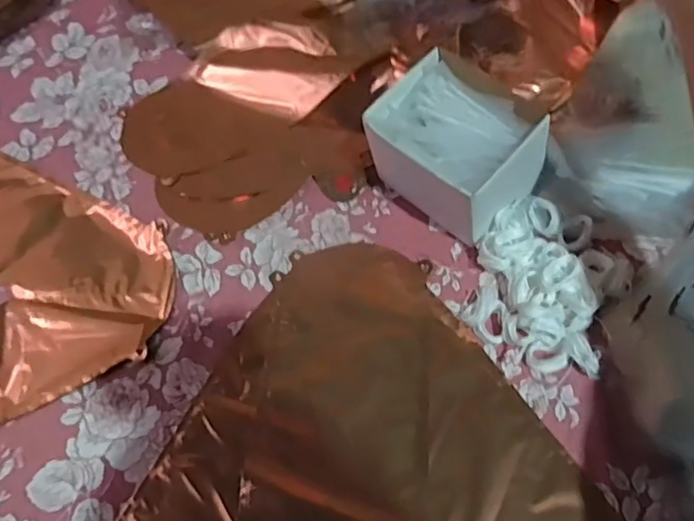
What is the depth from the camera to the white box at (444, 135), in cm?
46.9
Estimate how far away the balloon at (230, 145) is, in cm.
53.3
